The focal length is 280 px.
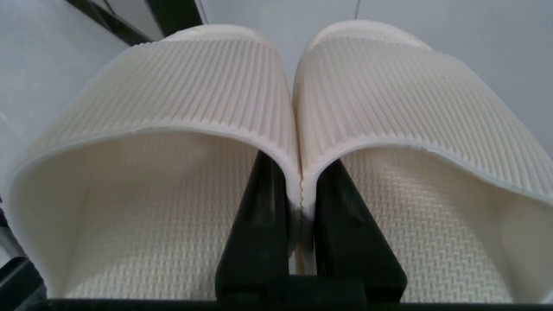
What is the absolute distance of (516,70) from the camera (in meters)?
0.36

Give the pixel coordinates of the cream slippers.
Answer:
(379,112)

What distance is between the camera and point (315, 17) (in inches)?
19.81

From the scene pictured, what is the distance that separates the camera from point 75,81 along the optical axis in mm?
954
